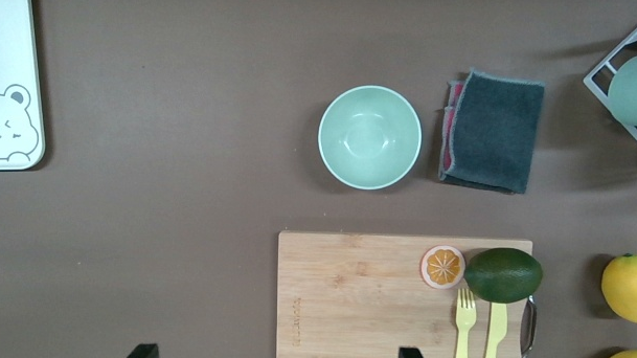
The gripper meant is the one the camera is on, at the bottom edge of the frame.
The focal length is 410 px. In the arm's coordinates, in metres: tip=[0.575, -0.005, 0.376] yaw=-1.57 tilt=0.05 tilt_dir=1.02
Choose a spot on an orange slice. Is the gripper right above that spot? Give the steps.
Orange slice: pixel (442, 265)
Going straight down, the gripper lands at: (311, 228)
Error right in the picture ≈ 0.170 m
Error up in the picture ≈ -0.047 m
Picture right, in the arm's axes = (cos(yaw), sin(yaw)) = (cos(-1.57), sin(-1.57)) = (0.001, -1.000)
Picture up, in the arm's axes = (-sin(yaw), cos(yaw)) = (1.000, 0.001)
Move = error right × picture right + error up × picture up = 0.170 × (0.001, -1.000) + (-0.047) × (1.000, 0.001) = (-0.047, -0.170) m
Target = tip + move = (0.575, -0.005) + (-0.047, -0.170) = (0.528, -0.175) m
Length of the move = √((-0.047)² + (-0.170)²) = 0.176 m
Lined up (within 0.02 m)? 0.176 ≥ 0.02, so no
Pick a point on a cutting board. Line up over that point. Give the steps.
Cutting board: pixel (356, 300)
Going straight down, the gripper lands at: (311, 228)
Error right in the picture ≈ 0.059 m
Error up in the picture ≈ -0.095 m
Picture right, in the arm's axes = (cos(yaw), sin(yaw)) = (cos(-1.57), sin(-1.57)) = (0.001, -1.000)
Picture up, in the arm's axes = (-sin(yaw), cos(yaw)) = (1.000, 0.001)
Move = error right × picture right + error up × picture up = 0.059 × (0.001, -1.000) + (-0.095) × (1.000, 0.001) = (-0.095, -0.059) m
Target = tip + move = (0.575, -0.005) + (-0.095, -0.059) = (0.480, -0.064) m
Length of the move = √((-0.095)² + (-0.059)²) = 0.112 m
Lined up before moving (within 0.02 m)? 0.112 ≥ 0.02, so no
